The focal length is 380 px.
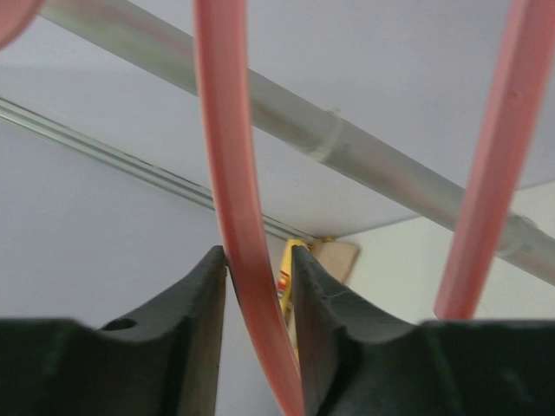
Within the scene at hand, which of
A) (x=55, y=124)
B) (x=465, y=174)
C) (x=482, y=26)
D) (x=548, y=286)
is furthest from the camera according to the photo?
(x=55, y=124)

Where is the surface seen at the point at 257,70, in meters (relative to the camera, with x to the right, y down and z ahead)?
(-0.024, -0.165, 0.449)

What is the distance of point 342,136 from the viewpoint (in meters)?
0.163

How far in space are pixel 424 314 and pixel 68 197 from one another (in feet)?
2.250

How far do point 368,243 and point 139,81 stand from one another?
51.5 centimetres

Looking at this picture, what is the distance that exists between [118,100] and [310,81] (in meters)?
0.337

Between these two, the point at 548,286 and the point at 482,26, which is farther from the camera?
the point at 548,286

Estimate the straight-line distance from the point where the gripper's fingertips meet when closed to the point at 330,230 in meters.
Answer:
0.718

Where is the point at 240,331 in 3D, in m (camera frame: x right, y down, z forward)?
(-0.084, 0.279, 0.841)

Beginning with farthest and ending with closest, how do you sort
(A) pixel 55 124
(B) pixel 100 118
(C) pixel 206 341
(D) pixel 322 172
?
(A) pixel 55 124, (B) pixel 100 118, (D) pixel 322 172, (C) pixel 206 341

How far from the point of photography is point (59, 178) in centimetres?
73.4

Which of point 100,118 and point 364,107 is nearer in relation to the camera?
point 364,107

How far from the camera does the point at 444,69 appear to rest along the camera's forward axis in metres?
0.376

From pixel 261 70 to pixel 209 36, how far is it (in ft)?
1.192

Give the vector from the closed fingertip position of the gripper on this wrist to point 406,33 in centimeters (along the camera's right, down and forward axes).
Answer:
(12.6, -17.9, 20.1)

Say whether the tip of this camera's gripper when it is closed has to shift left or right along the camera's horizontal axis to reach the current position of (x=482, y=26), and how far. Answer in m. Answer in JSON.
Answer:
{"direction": "right", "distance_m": 0.182}

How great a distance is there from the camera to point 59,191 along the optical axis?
72.9 cm

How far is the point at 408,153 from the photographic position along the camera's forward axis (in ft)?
1.689

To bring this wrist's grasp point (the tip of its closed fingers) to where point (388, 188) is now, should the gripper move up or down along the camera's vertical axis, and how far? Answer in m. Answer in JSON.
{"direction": "up", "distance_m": 0.026}

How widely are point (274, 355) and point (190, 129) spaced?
542mm

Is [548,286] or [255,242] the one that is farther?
[548,286]

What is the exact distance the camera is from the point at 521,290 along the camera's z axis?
17.81 inches

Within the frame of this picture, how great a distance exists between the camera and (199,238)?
834 millimetres

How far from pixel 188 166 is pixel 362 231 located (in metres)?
0.387

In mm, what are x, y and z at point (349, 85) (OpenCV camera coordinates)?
(82, -140, 430)

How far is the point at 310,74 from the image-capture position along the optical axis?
0.430 m

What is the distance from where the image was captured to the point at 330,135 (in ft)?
0.531
